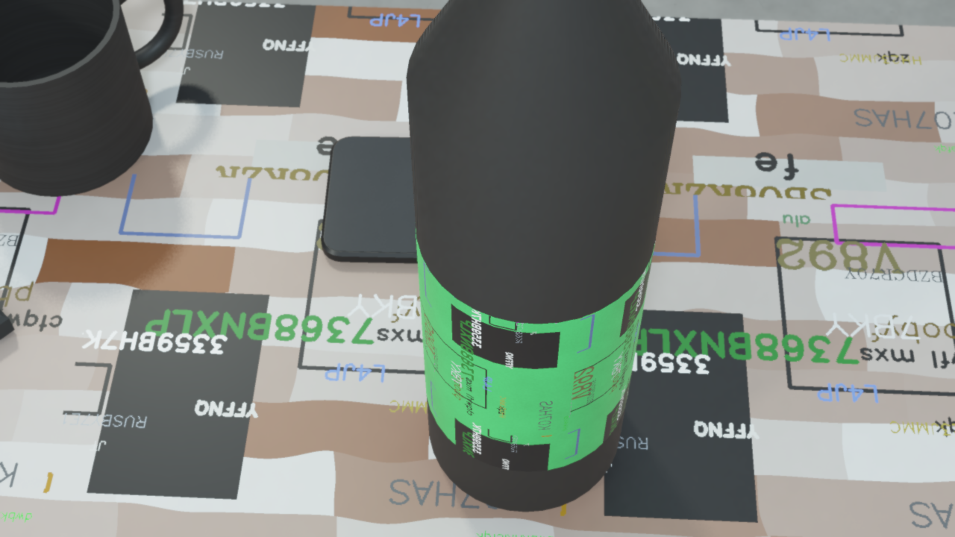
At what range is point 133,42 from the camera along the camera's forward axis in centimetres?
76.8

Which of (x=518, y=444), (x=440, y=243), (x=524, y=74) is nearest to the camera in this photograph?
(x=524, y=74)

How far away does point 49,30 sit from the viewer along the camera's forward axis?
727 millimetres

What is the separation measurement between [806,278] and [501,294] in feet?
0.85

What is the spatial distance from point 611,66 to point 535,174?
0.129ft

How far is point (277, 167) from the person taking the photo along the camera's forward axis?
2.352 feet

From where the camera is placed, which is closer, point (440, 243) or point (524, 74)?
point (524, 74)

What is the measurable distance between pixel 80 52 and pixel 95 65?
97 millimetres

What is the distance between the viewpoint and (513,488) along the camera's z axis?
1.931 ft

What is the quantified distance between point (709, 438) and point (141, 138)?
328 millimetres

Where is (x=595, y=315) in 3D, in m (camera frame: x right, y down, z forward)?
(0.042, 0.017, 0.484)

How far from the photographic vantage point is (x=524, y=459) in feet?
1.85

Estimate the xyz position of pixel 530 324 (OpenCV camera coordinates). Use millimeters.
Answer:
(18, 20, 480)

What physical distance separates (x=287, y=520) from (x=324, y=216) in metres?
0.16

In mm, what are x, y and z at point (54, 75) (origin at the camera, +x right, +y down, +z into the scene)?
(-197, -90, 642)

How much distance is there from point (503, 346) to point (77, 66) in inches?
10.87

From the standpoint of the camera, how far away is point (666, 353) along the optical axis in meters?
0.65

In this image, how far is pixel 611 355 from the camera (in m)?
0.52

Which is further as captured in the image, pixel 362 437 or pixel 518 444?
pixel 362 437

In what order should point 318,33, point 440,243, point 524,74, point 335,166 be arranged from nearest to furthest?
point 524,74 → point 440,243 → point 335,166 → point 318,33

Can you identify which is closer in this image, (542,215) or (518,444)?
(542,215)

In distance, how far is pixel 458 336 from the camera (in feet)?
1.66

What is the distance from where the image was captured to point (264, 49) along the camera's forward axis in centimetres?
76.5
